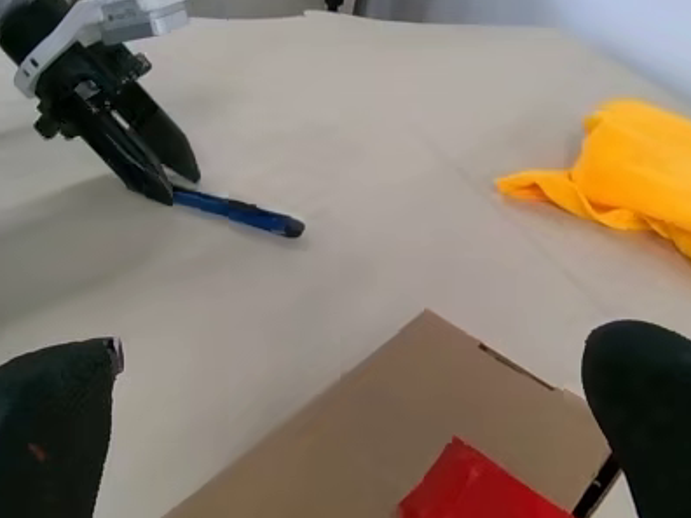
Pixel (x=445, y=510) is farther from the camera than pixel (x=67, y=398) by 4 in.
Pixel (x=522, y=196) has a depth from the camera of 21 in.
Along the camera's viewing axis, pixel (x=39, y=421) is 3 in out.
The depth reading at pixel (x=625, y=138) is 22 in.
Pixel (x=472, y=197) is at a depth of 21 in.
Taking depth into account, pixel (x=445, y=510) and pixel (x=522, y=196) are 15 in apart.
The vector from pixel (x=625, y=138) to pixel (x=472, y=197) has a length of 6 in.
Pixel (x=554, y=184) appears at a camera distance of 20 in.
